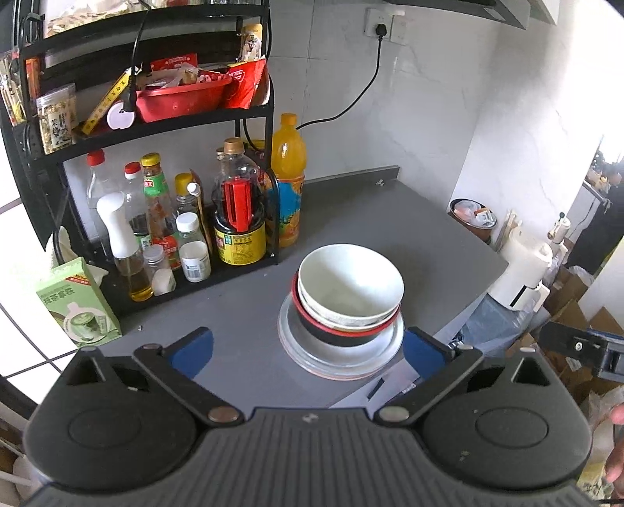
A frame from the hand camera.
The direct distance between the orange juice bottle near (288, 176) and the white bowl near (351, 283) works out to 241 mm.
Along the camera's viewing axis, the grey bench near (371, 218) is 803 mm out.
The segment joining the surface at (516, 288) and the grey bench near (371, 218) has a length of 640 mm.
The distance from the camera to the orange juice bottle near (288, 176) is 552 mm.
